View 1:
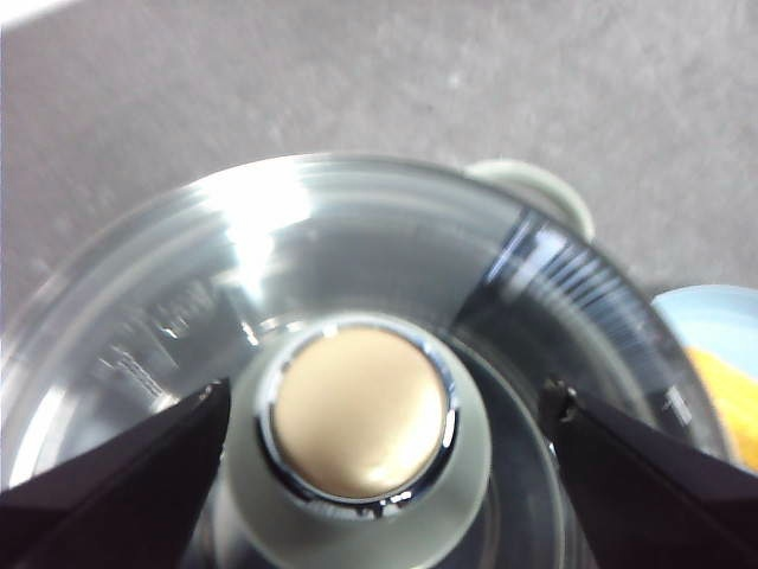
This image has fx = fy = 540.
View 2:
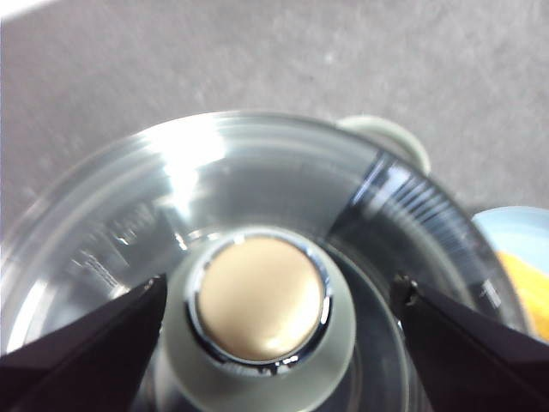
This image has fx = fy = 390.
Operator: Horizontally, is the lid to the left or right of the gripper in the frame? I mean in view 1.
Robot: Left
